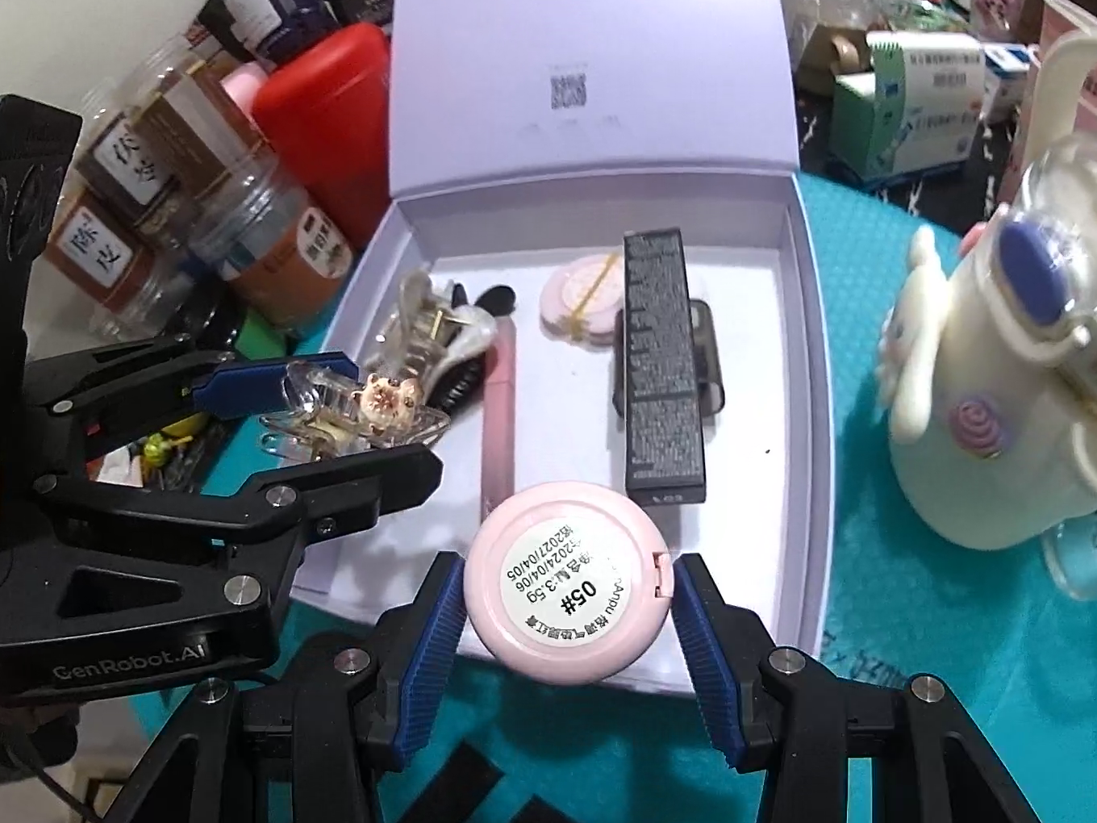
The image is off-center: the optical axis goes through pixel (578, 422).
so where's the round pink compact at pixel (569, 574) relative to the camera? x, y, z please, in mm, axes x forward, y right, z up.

(107, 0, -32)

